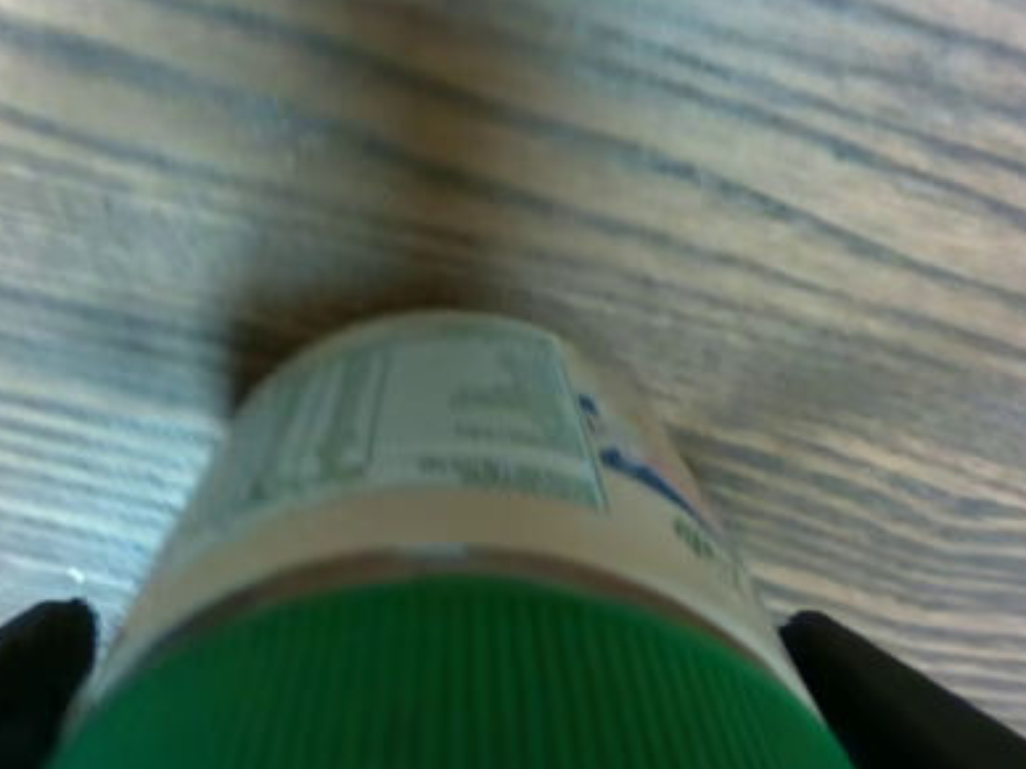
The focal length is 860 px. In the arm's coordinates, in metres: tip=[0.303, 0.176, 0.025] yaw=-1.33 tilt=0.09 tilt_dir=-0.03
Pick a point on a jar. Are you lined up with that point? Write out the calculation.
Jar: at (424, 437)
Where the gripper would land: (434, 503)
Gap right in the picture ~ -0.002 m
Gap up in the picture ~ 0.030 m
Picture right, in the arm's axes = (cos(yaw), sin(yaw)) = (cos(-1.33), sin(-1.33)) = (0.238, -0.971)
Picture up, in the arm's axes = (-sin(yaw), cos(yaw)) = (0.971, 0.238)
Move = gap right * picture right + gap up * picture up = -0.002 * (0.238, -0.971) + 0.030 * (0.971, 0.238) = (0.029, 0.009) m
Target = tip + move = (0.303, 0.176) + (0.029, 0.009) = (0.332, 0.185) m
Distance to move = sqrt(0.029**2 + 0.009**2) = 0.030 m
Lined up (within 0.02 m)? 0.030 >= 0.02, so no
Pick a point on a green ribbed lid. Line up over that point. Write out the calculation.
Green ribbed lid: at (448, 685)
Where the gripper would land: (434, 503)
Gap right in the picture ~ 0.000 m
Gap up in the picture ~ 0.027 m (as if seen from straight overhead; perspective puts the point's pixel below the landing spot)
Picture right, in the arm's axes = (cos(yaw), sin(yaw)) = (cos(-1.33), sin(-1.33)) = (0.238, -0.971)
Picture up, in the arm's axes = (-sin(yaw), cos(yaw)) = (0.971, 0.238)
Move = gap right * picture right + gap up * picture up = 0.000 * (0.238, -0.971) + 0.027 * (0.971, 0.238) = (0.026, 0.006) m
Target = tip + move = (0.303, 0.176) + (0.026, 0.006) = (0.329, 0.182) m
Distance to move = sqrt(0.026**2 + 0.006**2) = 0.027 m
Already lined up (within 0.02 m)? 0.027 >= 0.02, so no
